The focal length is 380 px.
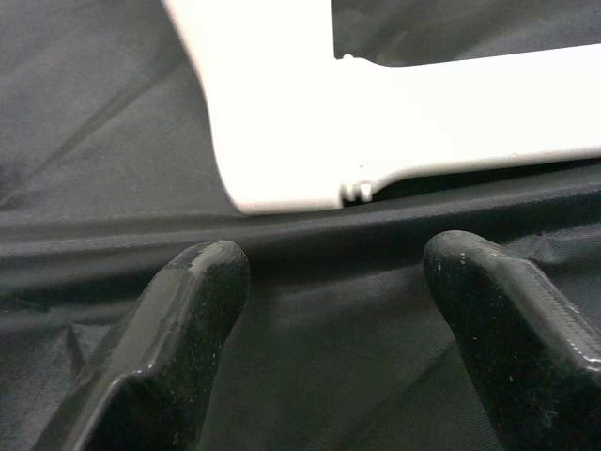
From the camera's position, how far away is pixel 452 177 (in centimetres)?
11.5

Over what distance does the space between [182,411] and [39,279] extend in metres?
0.088

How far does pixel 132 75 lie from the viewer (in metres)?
0.183

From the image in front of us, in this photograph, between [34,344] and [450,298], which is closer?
[450,298]

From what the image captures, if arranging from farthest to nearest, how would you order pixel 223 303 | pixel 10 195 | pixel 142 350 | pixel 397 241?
pixel 10 195 → pixel 397 241 → pixel 223 303 → pixel 142 350

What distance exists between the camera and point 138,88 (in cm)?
17.6

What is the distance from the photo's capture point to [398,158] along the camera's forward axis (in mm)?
111

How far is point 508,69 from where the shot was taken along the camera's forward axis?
0.383 ft

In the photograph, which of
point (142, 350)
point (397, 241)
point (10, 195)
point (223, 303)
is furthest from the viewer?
point (10, 195)

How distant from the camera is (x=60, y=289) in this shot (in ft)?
0.403

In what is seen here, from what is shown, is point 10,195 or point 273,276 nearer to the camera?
point 273,276

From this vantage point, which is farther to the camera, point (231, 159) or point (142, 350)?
point (231, 159)

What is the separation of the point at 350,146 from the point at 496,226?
0.159ft

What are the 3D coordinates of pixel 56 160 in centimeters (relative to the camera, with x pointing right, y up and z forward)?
(-10.8, 2.8, 16.5)

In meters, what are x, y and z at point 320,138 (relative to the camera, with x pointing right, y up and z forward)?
(0.005, 0.026, 0.114)

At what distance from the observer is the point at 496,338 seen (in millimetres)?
71

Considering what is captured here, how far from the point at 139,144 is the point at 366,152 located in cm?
9.8

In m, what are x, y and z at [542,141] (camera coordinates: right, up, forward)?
(0.066, 0.023, 0.106)

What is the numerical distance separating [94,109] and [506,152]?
0.572ft

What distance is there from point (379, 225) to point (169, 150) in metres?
0.090

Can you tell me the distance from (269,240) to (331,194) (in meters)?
0.022

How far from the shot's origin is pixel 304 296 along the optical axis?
0.117 meters

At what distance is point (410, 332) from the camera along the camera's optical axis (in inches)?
4.26
